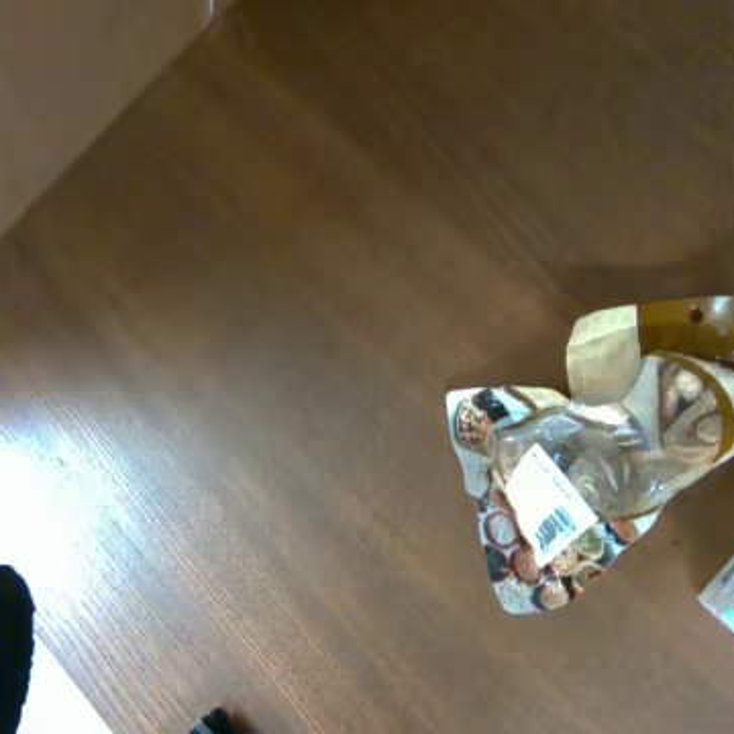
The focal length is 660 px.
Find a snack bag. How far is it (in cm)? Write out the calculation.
Location: (696, 368)
Endpoints: (593, 315), (688, 484)
Size in pixels = √((688 - 593)² + (484 - 315)²) = 194 px
Physical size ≈ 10.5 cm
Depth = focal length × physical size / size in pixels = 660 × 10.5 / 194 = 35.7 cm
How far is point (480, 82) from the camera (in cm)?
45.2
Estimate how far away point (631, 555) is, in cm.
38.1
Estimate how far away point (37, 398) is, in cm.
45.7
